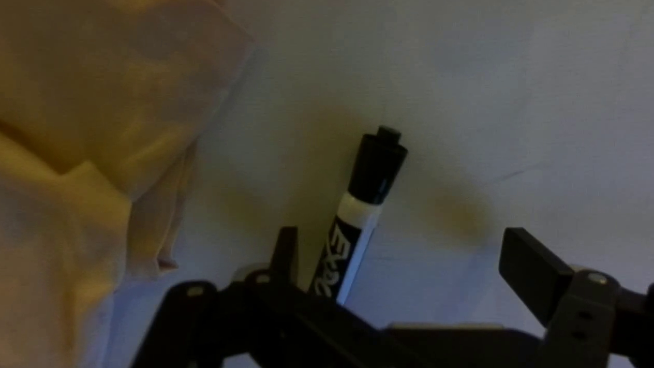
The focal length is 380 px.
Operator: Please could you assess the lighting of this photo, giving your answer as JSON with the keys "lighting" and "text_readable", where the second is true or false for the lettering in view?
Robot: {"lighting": "dim", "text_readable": true}
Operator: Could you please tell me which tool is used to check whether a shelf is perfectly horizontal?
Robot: A spirit level
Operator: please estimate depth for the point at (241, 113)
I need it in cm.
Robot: 15.6 cm
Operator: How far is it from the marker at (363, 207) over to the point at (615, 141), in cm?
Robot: 10.6 cm
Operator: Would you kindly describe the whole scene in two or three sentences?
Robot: A black and white EXPO marker lies on a pale, plain surface, with a crumpled tan cloth to its left. Dark gripper parts reach in from the bottom of the view, and one overlaps the lower end of the marker.
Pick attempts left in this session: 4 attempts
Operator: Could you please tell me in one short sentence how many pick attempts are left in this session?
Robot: There are 4 attempts left in this session.
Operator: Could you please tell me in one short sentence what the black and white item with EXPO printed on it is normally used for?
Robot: It is normally used for writing on whiteboards.
